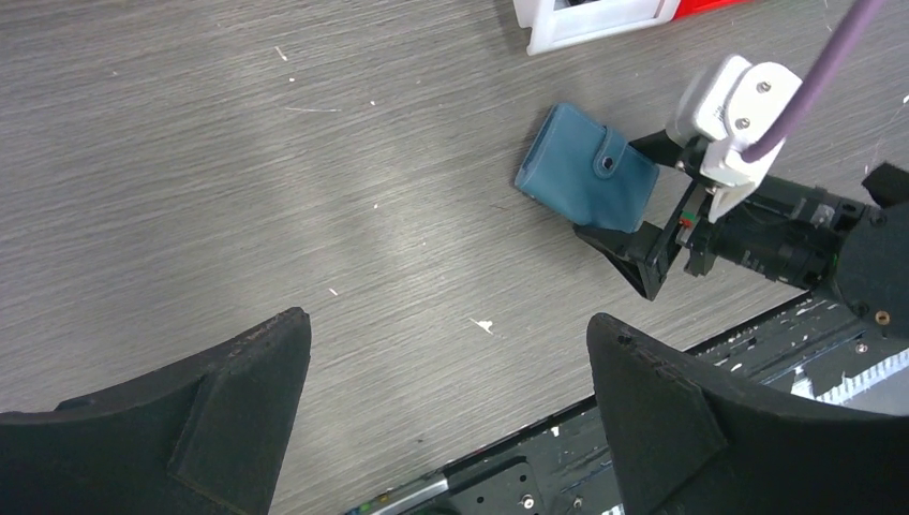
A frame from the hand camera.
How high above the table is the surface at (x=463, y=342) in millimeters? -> 0 mm
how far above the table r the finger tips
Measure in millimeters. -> 202 mm
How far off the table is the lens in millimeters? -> 343 mm
